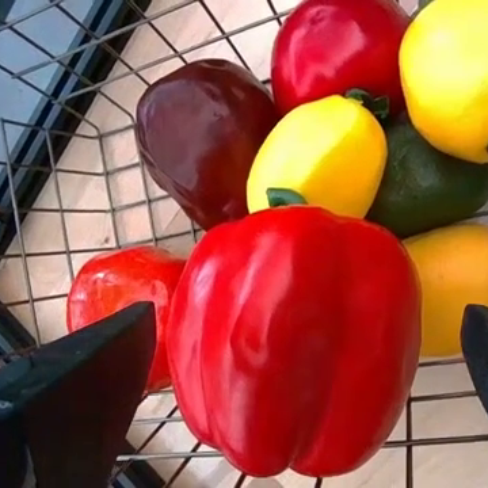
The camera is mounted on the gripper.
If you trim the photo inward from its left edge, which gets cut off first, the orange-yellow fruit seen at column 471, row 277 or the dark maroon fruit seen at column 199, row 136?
the dark maroon fruit

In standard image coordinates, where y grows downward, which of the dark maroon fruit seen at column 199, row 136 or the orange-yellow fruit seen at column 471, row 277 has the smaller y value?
the dark maroon fruit

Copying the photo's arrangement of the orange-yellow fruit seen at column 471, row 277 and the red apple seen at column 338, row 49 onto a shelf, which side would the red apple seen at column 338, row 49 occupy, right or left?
left

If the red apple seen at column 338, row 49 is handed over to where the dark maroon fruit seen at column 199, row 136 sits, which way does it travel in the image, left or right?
left

